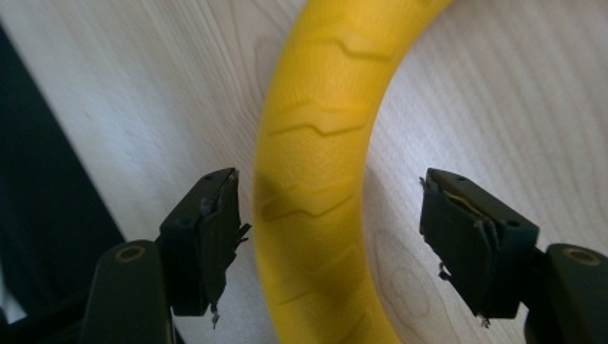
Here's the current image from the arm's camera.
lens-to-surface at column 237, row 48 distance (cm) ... 14
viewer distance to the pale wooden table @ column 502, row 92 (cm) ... 14
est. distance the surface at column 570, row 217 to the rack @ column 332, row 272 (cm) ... No rack in view
